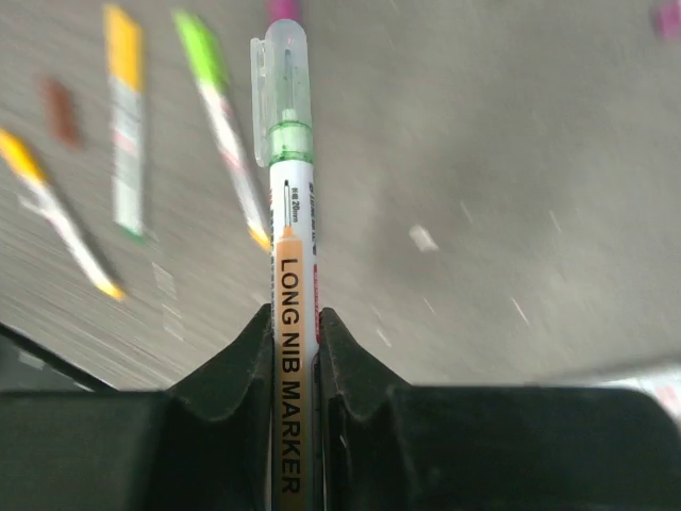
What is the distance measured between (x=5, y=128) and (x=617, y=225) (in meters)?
0.41

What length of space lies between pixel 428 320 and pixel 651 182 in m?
0.13

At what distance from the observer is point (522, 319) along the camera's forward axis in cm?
26.2

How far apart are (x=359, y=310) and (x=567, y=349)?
0.382 feet

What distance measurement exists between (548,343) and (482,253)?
0.199 ft

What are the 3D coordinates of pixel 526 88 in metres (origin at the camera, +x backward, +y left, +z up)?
(-0.248, -0.096, 0.087)

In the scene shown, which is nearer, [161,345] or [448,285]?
[448,285]

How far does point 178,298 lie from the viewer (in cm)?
31.2

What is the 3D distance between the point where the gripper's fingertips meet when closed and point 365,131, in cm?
15.4

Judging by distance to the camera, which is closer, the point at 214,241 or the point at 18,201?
the point at 214,241

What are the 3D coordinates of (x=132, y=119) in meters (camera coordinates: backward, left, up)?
(-0.297, 0.139, 0.090)

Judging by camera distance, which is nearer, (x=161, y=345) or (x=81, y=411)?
(x=81, y=411)

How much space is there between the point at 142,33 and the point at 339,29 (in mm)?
134

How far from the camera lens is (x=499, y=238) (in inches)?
10.23

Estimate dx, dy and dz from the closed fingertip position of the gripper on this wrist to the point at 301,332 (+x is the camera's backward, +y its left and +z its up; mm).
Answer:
(44, -6, 2)

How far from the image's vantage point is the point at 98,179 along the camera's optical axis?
316 millimetres

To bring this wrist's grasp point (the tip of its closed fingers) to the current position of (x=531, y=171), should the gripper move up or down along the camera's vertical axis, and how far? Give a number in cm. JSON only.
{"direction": "up", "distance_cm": 6.4}

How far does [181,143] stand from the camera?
0.975 feet

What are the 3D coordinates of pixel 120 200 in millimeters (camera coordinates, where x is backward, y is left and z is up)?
(-312, 155, 38)

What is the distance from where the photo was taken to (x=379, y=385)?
8.4 centimetres

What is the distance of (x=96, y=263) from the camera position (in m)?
0.32

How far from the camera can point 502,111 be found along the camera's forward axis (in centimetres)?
25.2

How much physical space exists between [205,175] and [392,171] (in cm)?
12.1

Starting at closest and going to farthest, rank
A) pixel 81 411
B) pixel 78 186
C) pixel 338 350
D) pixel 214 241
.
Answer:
pixel 81 411 < pixel 338 350 < pixel 214 241 < pixel 78 186

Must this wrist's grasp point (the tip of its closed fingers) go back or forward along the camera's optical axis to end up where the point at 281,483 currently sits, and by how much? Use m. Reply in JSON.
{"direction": "back", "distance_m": 0.052}

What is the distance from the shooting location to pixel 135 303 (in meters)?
0.32

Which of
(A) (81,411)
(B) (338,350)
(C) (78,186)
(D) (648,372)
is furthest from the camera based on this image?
(C) (78,186)
